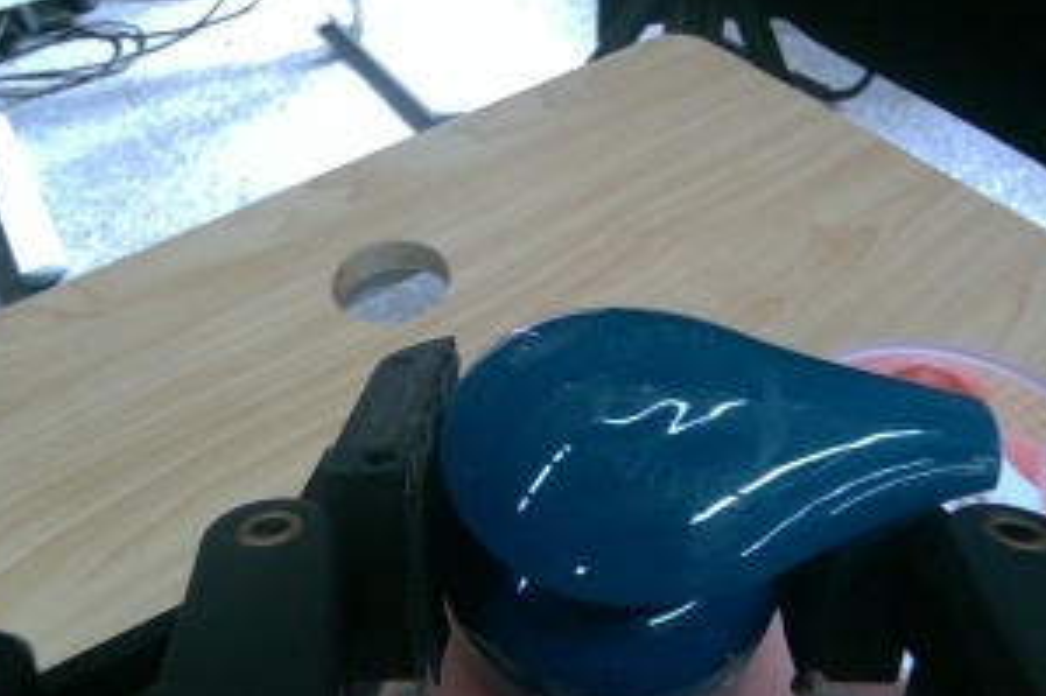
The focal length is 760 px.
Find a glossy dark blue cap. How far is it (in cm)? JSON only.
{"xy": [697, 466], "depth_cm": 7.5}
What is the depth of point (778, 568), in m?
0.074
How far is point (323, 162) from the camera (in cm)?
139.9
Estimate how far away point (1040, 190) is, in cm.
132.9
